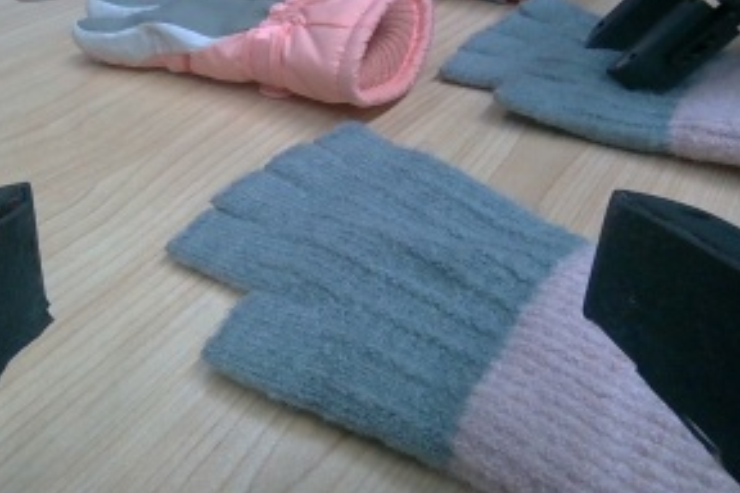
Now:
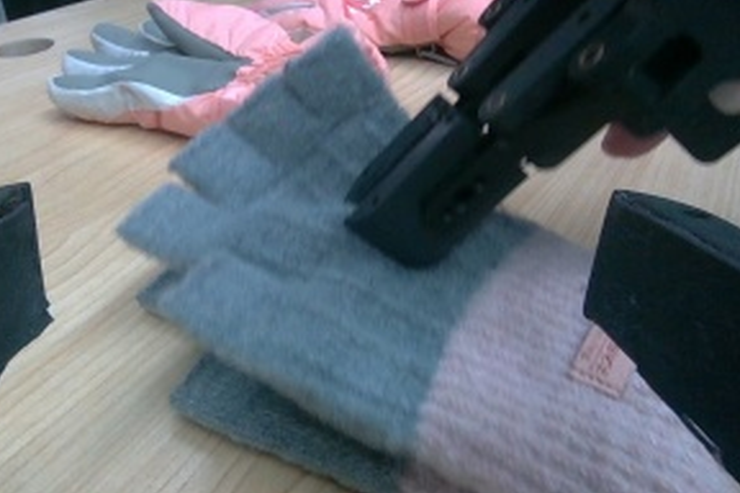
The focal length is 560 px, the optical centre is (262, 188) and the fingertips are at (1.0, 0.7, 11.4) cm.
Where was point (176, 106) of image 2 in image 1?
[205, 48]
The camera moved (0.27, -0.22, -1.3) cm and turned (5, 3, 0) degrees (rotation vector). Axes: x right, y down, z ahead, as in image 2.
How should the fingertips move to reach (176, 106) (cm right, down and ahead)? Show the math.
Match in image 1: (205, 48)
Lens distortion: small
With the camera's turn undone = (205, 48) rotated by (-5, -3, 0) degrees = (176, 98)
Shift in y = 98 - 106 = -8 px, too small to triangulate
Estimated depth ≈ 28.7 cm
Right of the camera = (x - centre x) × depth / focal length = (176 - 262) × 28.7 / 560 = -4.4 cm
Down from the camera = (y - centre y) × depth / focal length = (106 - 188) × 28.7 / 560 = -4.2 cm
Offset = (right, down, depth) - fingertips = (-4.4, -4.2, 28.7) - (1.0, 0.7, 11.4) = (-5.4, -4.9, 17.3) cm
Would closing now pinch that exact spot? no
